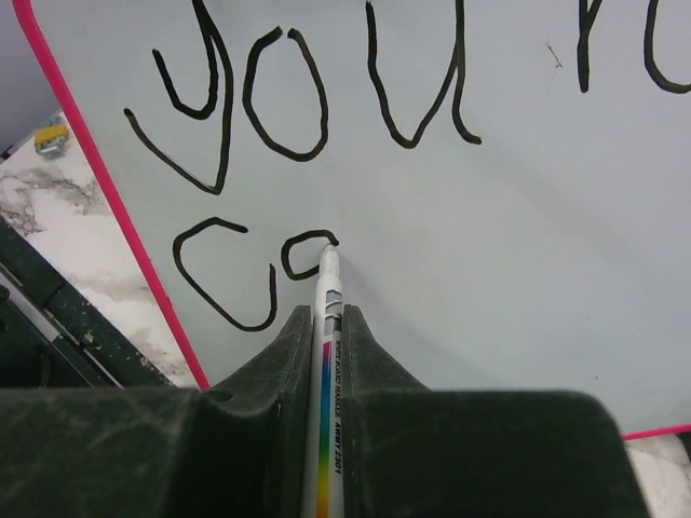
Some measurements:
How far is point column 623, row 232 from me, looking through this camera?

192 mm

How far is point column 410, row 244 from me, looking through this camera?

188 mm

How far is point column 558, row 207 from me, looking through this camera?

184 mm

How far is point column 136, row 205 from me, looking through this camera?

171 mm

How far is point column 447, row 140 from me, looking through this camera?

167 mm

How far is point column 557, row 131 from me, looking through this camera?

167 mm

